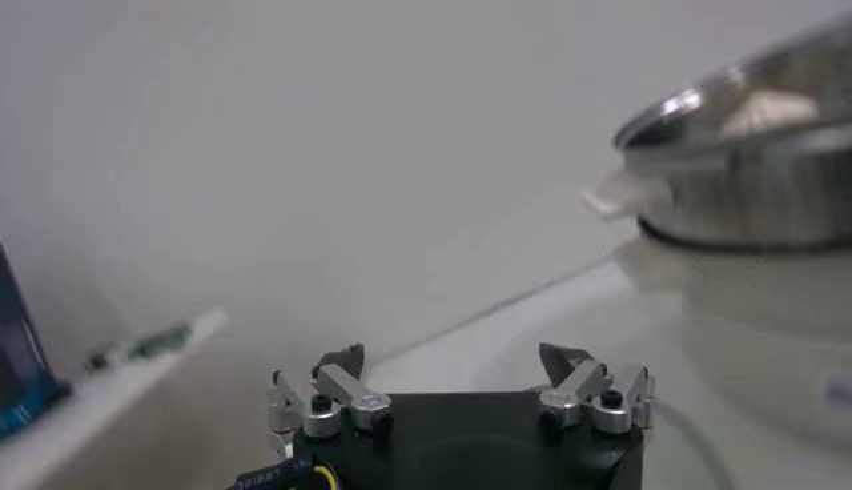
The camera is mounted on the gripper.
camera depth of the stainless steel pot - 264mm.
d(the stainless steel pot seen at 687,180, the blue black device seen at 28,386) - 643mm.
